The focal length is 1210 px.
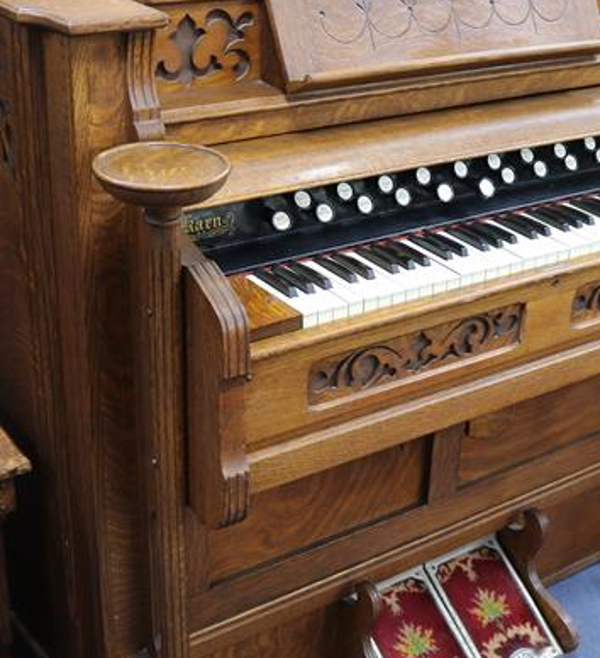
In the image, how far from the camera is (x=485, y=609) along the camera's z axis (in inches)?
96.2

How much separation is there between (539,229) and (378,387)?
45 centimetres

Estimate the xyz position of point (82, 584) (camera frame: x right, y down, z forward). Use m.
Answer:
(-0.36, 0.43, 2.03)

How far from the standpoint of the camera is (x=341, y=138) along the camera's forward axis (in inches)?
75.5

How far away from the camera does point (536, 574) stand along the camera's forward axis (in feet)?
8.36

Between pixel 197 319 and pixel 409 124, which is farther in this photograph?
pixel 409 124

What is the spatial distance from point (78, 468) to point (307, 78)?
70 cm

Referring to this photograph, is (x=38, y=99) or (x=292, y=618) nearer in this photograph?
(x=38, y=99)

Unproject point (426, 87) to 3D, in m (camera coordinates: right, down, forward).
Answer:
(0.21, -0.40, 2.02)

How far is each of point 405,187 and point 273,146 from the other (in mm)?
281

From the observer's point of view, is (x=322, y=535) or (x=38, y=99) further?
(x=322, y=535)

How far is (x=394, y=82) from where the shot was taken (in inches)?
78.0

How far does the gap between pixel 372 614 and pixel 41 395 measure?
2.43 ft

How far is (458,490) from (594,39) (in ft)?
2.95

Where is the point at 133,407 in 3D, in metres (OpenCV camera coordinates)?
(-0.26, 0.12, 1.87)

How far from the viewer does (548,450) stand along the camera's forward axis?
2.54 metres

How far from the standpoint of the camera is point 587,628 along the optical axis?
258cm

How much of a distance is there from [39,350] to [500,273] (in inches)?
29.1

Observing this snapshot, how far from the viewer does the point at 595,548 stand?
2.81 m

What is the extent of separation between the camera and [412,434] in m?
1.90

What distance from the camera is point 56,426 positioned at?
1939 mm
